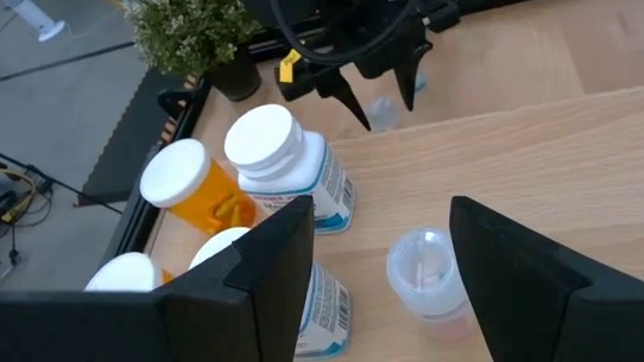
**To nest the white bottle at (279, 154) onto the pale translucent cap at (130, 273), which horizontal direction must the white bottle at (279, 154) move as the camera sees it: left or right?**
Left.

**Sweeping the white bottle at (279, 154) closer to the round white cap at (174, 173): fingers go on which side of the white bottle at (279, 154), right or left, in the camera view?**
Right.

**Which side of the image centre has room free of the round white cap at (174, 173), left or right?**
Right.

